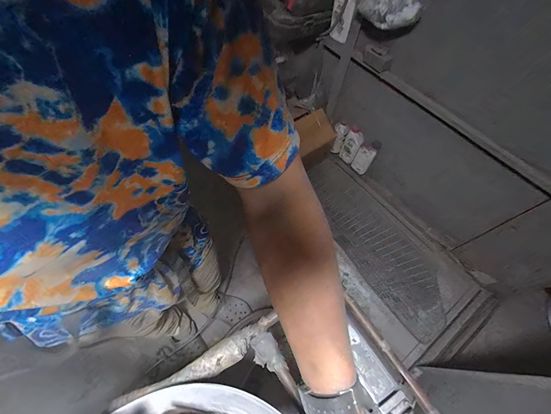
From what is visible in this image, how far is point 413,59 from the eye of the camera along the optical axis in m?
1.025

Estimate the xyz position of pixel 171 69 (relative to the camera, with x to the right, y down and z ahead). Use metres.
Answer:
(-0.059, -0.078, 0.150)

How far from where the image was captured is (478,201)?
118.9cm

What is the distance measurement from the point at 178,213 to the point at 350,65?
1257mm

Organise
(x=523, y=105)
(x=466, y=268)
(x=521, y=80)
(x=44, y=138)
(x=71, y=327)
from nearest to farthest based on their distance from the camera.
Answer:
(x=44, y=138)
(x=71, y=327)
(x=521, y=80)
(x=523, y=105)
(x=466, y=268)

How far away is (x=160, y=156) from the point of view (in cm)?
20.6

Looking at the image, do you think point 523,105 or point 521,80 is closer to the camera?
point 521,80

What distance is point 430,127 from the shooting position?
45.04 inches

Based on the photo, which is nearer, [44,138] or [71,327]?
[44,138]

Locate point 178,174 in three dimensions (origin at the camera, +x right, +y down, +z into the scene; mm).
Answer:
(-85, -28, 227)

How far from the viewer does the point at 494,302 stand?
125.5 centimetres

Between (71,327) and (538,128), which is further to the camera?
(538,128)

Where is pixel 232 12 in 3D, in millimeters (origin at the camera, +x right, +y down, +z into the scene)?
(-24, -108, 147)

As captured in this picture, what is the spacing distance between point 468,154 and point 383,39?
569 millimetres

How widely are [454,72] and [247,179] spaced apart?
3.245 ft

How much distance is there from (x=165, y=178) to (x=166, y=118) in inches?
2.91

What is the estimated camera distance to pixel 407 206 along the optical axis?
145.5 cm

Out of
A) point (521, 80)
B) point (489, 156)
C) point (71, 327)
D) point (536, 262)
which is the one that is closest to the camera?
point (71, 327)

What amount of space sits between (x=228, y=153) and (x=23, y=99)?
0.371ft

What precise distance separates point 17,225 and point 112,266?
13.5 centimetres

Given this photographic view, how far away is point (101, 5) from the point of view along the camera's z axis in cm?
11.8

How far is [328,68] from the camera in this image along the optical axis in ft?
4.472

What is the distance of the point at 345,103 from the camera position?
4.722ft
